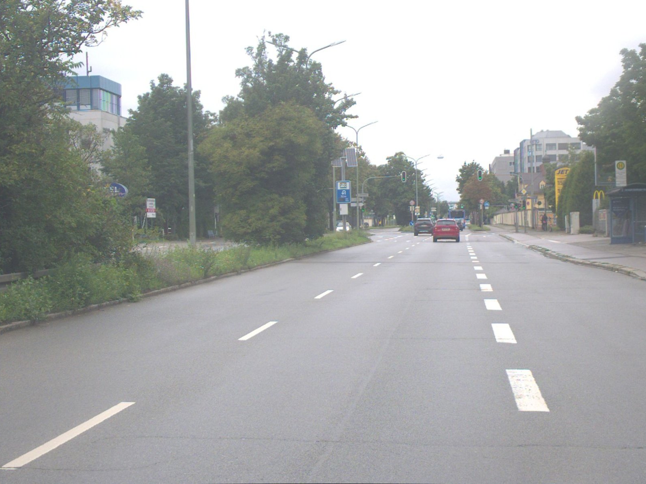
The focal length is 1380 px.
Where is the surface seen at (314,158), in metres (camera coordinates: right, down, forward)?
(-0.31, -3.15, 52.51)

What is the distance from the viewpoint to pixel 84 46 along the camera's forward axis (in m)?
20.6

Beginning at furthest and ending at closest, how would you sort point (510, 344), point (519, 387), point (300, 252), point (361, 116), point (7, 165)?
1. point (361, 116)
2. point (300, 252)
3. point (7, 165)
4. point (510, 344)
5. point (519, 387)

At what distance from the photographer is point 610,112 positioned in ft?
232

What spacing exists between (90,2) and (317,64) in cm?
3503

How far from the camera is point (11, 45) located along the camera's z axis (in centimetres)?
2000

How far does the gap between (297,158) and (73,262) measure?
30701mm

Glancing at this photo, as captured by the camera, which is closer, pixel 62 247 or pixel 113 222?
pixel 62 247

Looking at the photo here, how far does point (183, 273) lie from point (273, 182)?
25206mm

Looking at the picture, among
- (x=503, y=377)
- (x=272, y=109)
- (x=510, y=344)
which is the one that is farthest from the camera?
(x=272, y=109)

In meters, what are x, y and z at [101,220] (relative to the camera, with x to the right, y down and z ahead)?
(-3.59, -0.34, 22.41)

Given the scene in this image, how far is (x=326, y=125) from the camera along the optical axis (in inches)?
2068

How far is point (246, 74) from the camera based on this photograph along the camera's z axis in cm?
5447

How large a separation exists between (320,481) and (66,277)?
45.8 feet

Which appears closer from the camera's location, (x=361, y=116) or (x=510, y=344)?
(x=510, y=344)

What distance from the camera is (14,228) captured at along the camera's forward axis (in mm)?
20564

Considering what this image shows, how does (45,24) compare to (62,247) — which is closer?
(45,24)

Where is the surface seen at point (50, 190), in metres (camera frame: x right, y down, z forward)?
(-3.92, -0.73, 19.89)

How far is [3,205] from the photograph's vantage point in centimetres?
2062

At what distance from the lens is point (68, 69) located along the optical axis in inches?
783

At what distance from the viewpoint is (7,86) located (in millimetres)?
19110

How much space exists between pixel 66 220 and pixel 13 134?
7.03 feet

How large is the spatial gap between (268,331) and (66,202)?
5.70m
